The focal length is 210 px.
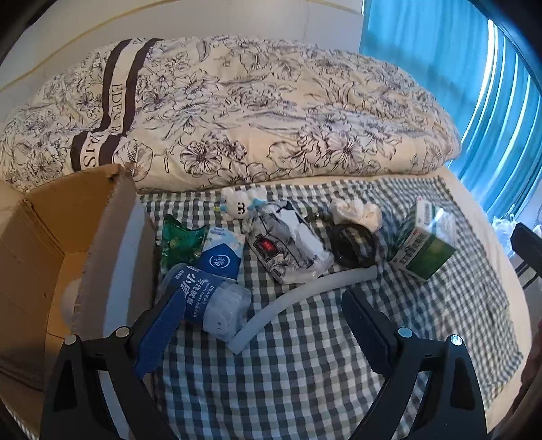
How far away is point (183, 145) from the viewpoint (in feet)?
1.058

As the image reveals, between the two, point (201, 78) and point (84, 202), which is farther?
point (201, 78)

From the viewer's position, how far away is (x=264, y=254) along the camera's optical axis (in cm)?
26.8

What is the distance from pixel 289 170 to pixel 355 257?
19.3 cm

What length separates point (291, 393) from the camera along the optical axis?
0.167 metres

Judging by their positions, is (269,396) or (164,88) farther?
(164,88)

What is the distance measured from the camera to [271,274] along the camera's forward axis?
0.262 meters

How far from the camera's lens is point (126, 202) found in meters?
0.170

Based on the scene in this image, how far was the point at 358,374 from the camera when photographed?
0.175m

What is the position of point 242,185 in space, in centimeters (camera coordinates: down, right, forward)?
(-8.1, -3.5, 36.0)

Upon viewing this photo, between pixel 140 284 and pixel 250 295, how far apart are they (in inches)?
4.66

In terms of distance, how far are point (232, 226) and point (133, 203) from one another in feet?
0.496

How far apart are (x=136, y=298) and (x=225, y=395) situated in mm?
132

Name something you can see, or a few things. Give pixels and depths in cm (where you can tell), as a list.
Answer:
- blue tissue pack [220,257]: 25.0 cm
- folded floral duvet [237,112]: 38.0 cm
- blue label [210,298]: 18.4 cm
- floral pouch [287,247]: 25.2 cm
- cardboard box [78,217]
- green packet [180,240]: 25.5 cm

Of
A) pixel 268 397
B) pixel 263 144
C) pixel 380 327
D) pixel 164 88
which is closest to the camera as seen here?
pixel 380 327

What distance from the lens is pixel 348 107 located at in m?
0.427

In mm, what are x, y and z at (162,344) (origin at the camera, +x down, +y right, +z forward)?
(49, -44, 75)

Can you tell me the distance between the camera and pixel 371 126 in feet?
1.211
